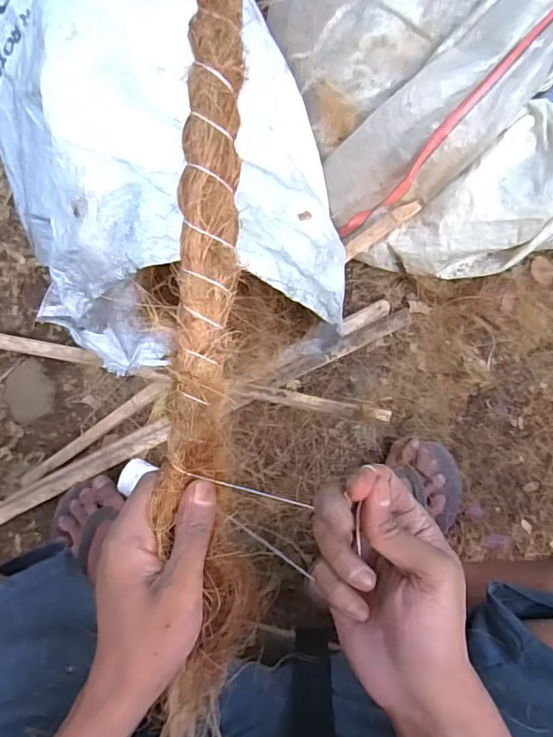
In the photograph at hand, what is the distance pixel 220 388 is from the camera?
1.067 feet

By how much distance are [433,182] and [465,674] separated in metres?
0.56

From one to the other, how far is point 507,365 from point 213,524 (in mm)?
548

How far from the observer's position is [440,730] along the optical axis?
286 mm

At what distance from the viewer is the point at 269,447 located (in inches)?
29.18

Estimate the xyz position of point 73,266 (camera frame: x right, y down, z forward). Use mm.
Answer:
(-190, -95, 513)

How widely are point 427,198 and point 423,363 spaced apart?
21.5cm

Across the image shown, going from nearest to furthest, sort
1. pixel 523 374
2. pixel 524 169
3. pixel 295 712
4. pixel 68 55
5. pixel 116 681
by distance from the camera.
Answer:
pixel 116 681, pixel 295 712, pixel 68 55, pixel 524 169, pixel 523 374

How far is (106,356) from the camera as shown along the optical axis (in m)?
0.71

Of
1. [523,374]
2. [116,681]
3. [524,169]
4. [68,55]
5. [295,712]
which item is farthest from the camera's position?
[523,374]

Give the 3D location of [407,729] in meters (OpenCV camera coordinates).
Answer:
(0.076, 0.211, 0.297)

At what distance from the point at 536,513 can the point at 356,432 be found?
267mm

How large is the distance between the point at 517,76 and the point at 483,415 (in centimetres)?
40.6

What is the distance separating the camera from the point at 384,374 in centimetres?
73.7

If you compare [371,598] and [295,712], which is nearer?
[371,598]

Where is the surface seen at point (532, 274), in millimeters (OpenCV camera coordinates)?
(361, -130, 747)

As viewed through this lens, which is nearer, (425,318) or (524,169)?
(524,169)

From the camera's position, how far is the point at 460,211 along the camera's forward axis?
0.65m

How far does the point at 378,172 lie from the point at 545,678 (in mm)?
562

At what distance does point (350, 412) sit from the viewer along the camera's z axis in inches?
25.05

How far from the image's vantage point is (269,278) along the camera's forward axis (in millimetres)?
486

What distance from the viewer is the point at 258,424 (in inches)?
29.25
